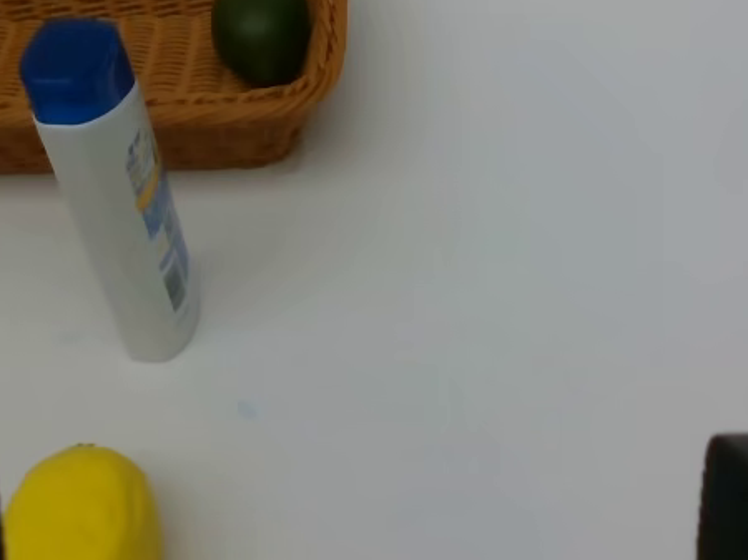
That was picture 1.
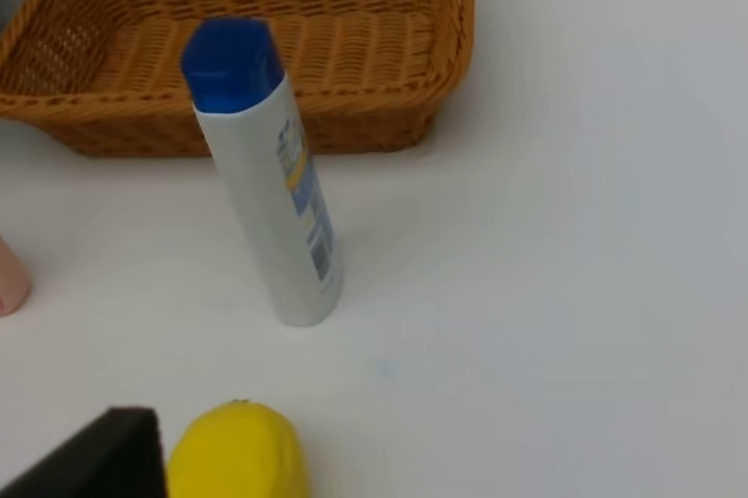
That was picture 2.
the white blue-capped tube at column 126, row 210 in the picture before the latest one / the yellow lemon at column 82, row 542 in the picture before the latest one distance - 12.7 centimeters
